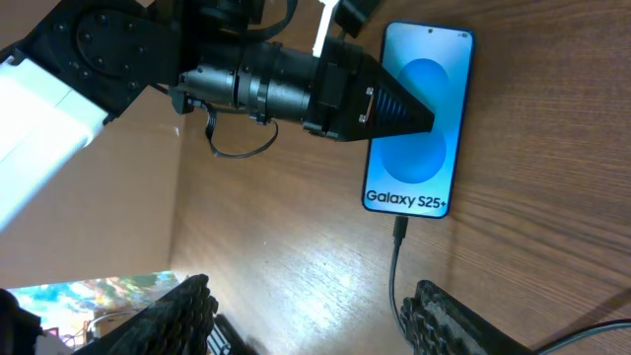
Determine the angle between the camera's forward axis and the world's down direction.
around 50 deg

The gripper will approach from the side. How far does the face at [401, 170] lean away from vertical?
around 48 deg

